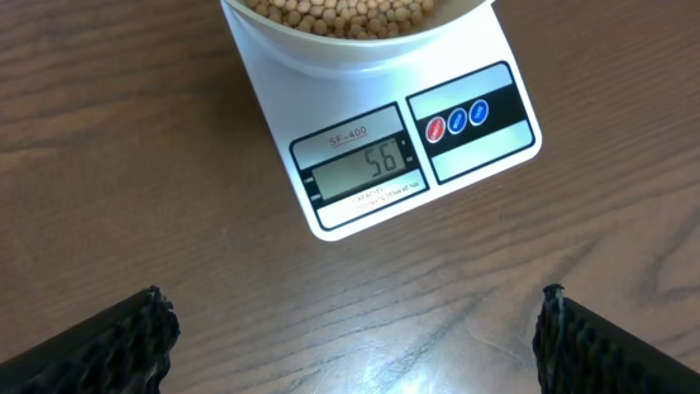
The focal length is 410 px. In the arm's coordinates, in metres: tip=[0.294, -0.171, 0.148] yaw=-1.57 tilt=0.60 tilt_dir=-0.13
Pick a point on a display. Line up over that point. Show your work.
Display: pixel (374, 162)
Going straight down, the gripper lands at: (333, 264)
Gap right in the picture ≈ 0.022 m
Gap up in the picture ≈ 0.061 m
Picture right, in the arm's axes = (cos(yaw), sin(yaw)) = (cos(-1.57), sin(-1.57)) = (0.001, -1.000)
Picture up, in the arm's axes = (-sin(yaw), cos(yaw)) = (1.000, 0.001)
Move = gap right × picture right + gap up × picture up = 0.022 × (0.001, -1.000) + 0.061 × (1.000, 0.001) = (0.061, -0.022) m
Target = tip + move = (0.294, -0.171) + (0.061, -0.022) = (0.355, -0.193) m
Distance to move = √(0.061² + (-0.022)²) = 0.065 m
Lined up before the move (within 0.02 m)? 0.065 ≥ 0.02, so no
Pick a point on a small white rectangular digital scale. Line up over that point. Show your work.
Small white rectangular digital scale: pixel (396, 131)
Going straight down, the gripper lands at: (333, 264)
Gap right in the picture ≈ 0.035 m
Gap up in the picture ≈ 0.080 m
Picture right, in the arm's axes = (cos(yaw), sin(yaw)) = (cos(-1.57), sin(-1.57)) = (0.001, -1.000)
Picture up, in the arm's axes = (-sin(yaw), cos(yaw)) = (1.000, 0.001)
Move = gap right × picture right + gap up × picture up = 0.035 × (0.001, -1.000) + 0.080 × (1.000, 0.001) = (0.080, -0.035) m
Target = tip + move = (0.294, -0.171) + (0.080, -0.035) = (0.374, -0.206) m
Distance to move = √(0.080² + (-0.035)²) = 0.087 m
Lined up before the move (within 0.02 m)? 0.087 ≥ 0.02, so no
